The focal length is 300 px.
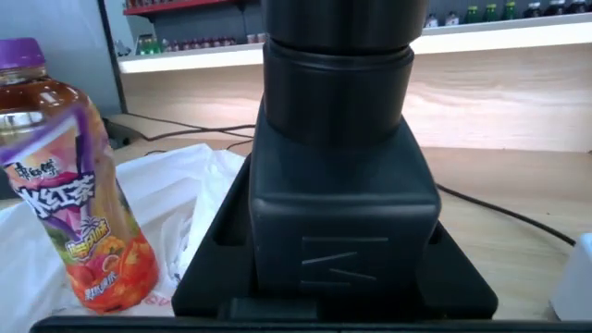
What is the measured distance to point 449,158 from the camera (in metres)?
0.430

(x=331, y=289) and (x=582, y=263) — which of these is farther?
(x=582, y=263)

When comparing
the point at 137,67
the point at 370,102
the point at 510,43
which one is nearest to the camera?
the point at 370,102

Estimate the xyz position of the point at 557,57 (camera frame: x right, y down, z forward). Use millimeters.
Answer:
(329, -133, 372)

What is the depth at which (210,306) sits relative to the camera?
6.4 cm

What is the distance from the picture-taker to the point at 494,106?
16.47 inches

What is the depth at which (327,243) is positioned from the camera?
0.182 feet

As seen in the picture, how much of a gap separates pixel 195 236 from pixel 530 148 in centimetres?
46.1

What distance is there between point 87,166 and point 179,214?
4.52 inches

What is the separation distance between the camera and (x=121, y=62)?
454mm

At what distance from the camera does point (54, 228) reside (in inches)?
8.35

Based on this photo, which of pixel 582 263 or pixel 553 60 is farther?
pixel 553 60

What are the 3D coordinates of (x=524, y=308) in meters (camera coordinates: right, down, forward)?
(0.167, 0.104, 0.216)

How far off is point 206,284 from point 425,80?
445 millimetres

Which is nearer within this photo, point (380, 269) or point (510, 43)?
point (380, 269)

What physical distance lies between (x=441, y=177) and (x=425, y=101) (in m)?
0.122

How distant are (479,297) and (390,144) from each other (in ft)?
0.124

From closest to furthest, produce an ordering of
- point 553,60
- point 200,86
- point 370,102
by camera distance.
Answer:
1. point 370,102
2. point 553,60
3. point 200,86

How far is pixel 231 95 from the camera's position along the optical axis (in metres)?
0.527

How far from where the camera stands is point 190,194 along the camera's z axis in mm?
312

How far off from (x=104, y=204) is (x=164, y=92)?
391 millimetres

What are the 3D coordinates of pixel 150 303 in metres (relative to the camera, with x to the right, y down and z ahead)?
(-0.120, 0.117, 0.252)

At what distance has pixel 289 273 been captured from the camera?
6.1 cm
